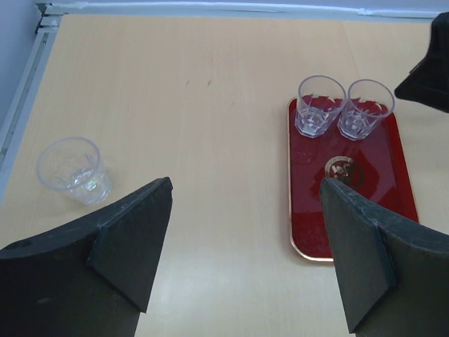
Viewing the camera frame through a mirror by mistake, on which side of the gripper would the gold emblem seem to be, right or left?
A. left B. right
A
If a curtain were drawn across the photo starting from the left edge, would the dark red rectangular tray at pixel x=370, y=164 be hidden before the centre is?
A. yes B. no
B
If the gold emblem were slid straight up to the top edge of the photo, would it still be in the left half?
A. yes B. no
B
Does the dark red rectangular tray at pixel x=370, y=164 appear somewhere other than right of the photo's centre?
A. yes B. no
B
